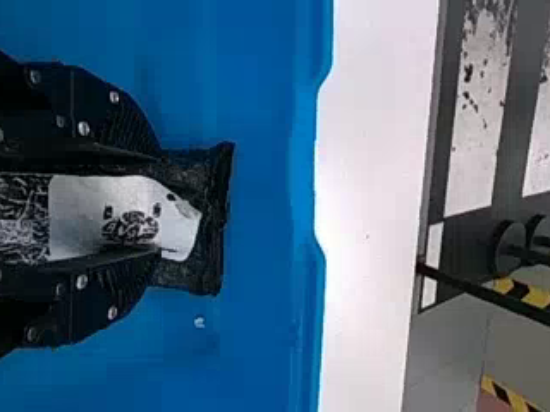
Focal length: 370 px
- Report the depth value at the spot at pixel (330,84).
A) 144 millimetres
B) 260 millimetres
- B) 260 millimetres
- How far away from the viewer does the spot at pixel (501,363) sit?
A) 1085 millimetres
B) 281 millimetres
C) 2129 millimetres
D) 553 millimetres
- C) 2129 millimetres
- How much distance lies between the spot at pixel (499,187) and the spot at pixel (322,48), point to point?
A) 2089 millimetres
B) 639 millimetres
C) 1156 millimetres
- A) 2089 millimetres
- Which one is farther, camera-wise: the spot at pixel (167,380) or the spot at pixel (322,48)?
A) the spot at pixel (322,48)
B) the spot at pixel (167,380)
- B) the spot at pixel (167,380)
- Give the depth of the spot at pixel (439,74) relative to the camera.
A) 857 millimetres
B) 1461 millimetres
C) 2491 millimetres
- B) 1461 millimetres
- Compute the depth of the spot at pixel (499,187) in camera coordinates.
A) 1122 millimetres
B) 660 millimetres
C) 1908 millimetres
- C) 1908 millimetres
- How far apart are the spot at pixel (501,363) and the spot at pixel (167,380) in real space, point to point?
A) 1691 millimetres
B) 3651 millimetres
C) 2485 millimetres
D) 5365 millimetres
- C) 2485 millimetres
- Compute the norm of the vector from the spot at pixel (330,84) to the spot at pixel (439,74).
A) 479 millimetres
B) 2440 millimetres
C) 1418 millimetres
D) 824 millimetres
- C) 1418 millimetres
